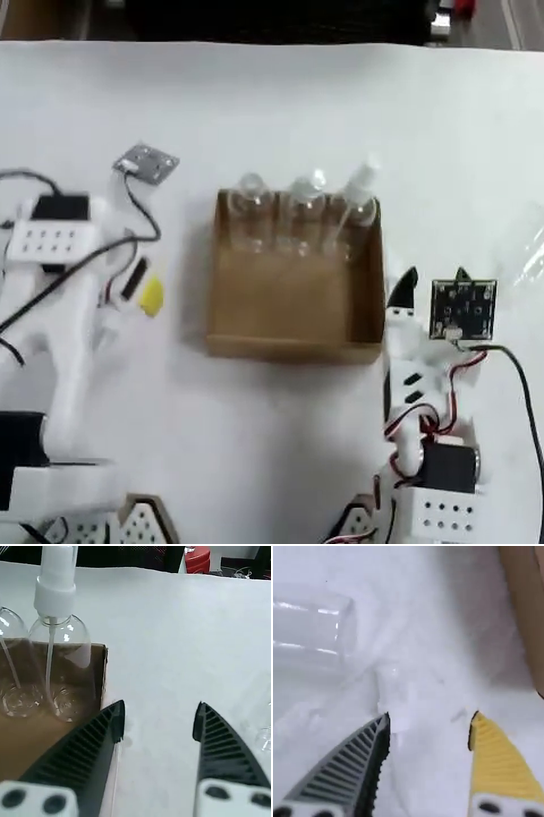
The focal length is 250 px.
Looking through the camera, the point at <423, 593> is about 16 cm away.
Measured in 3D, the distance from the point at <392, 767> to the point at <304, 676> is 9 cm.
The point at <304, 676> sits 18 cm from the camera.
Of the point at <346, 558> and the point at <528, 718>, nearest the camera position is the point at <346, 558>.
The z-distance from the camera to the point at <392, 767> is 20 cm.
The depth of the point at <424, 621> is 16 cm.
